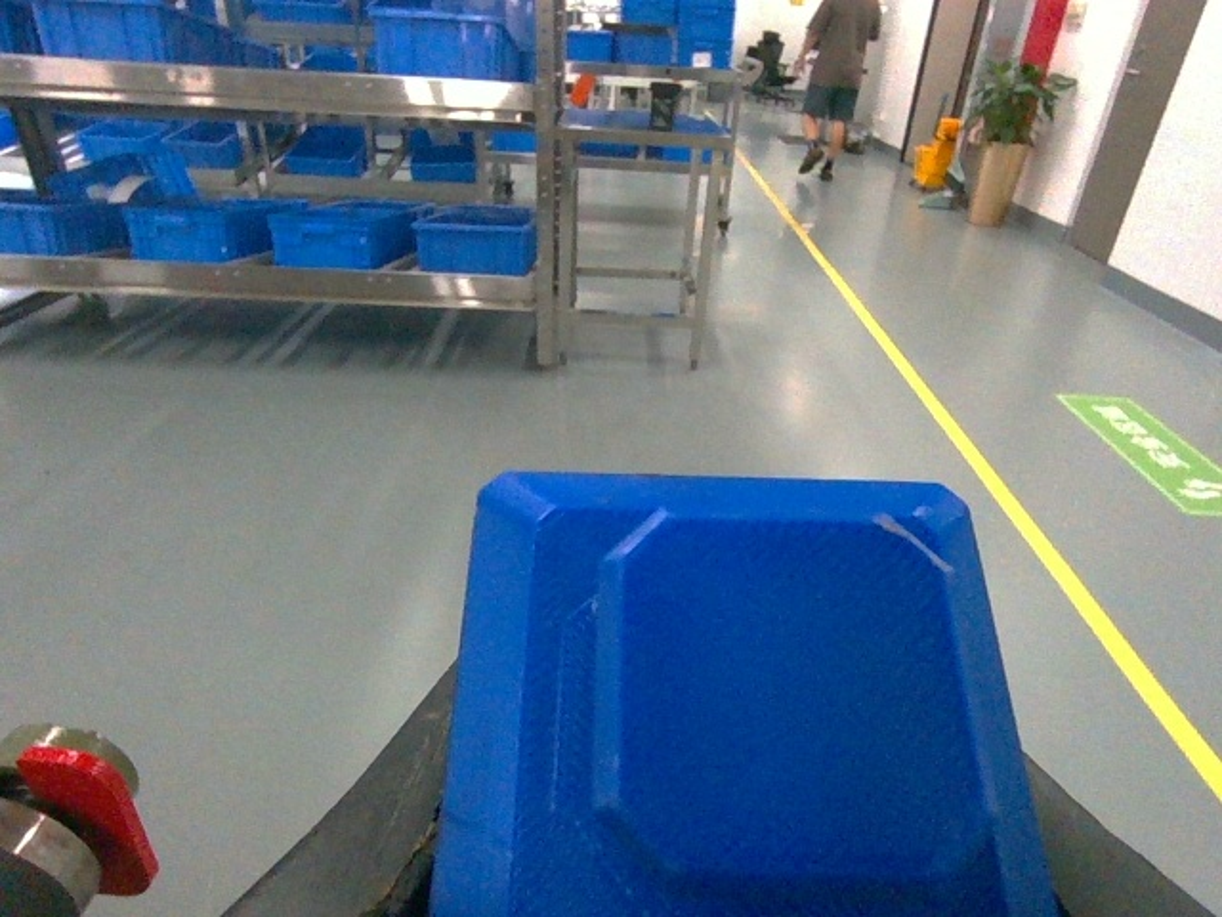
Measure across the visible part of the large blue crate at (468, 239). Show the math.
True size ~ 36.3 cm
Endpoints: (417, 239), (535, 239)
Size in pixels = 535 - 417 = 118 px
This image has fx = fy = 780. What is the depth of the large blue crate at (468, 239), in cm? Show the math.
Depth = focal length * true size / size in pixels = 780 * 36.3 / 118 = 239.9 cm
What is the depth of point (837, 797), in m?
0.06
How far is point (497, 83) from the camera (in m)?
2.12
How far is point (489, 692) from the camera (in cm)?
6.3
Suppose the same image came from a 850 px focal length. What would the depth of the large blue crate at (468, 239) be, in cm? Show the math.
Depth = focal length * true size / size in pixels = 850 * 36.3 / 118 = 261.5 cm
